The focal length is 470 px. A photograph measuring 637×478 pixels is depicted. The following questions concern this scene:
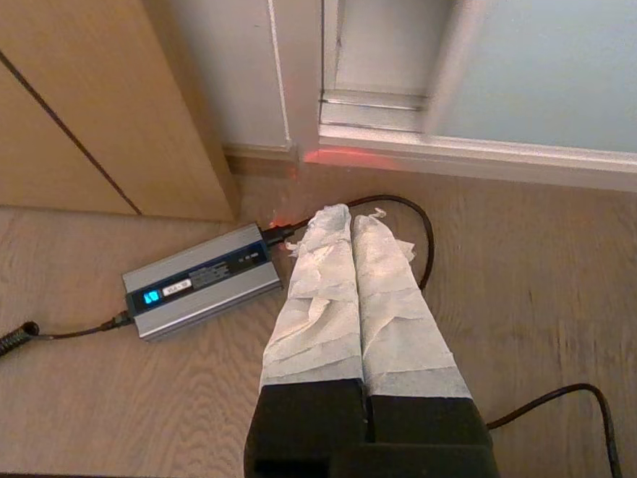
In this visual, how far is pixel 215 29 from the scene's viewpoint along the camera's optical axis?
1.775 feet

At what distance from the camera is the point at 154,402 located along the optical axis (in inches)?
27.01

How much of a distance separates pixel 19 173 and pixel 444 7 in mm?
750

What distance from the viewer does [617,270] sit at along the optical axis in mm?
763

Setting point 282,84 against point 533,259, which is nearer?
point 282,84

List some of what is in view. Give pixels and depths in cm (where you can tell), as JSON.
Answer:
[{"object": "floor", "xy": [560, 295], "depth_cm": 74.8}, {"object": "grey power box", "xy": [203, 280], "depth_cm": 69.7}, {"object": "black cable", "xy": [431, 244]}]

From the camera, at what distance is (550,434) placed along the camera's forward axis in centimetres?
67.4

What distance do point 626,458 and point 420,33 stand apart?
0.73 meters

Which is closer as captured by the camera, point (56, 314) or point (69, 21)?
point (69, 21)

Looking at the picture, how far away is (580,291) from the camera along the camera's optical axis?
750 millimetres

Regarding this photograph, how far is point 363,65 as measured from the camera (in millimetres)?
807

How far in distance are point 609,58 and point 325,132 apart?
0.40 m

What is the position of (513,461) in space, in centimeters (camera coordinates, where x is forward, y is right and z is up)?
(65.9, 27.1, -31.1)

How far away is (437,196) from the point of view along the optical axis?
2.650 ft

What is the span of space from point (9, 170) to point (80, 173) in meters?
0.11

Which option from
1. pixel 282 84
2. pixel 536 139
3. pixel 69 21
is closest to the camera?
pixel 69 21

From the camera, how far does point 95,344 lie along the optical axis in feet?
2.35

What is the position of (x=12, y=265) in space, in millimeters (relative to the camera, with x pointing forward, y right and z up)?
(761, -512, -45)
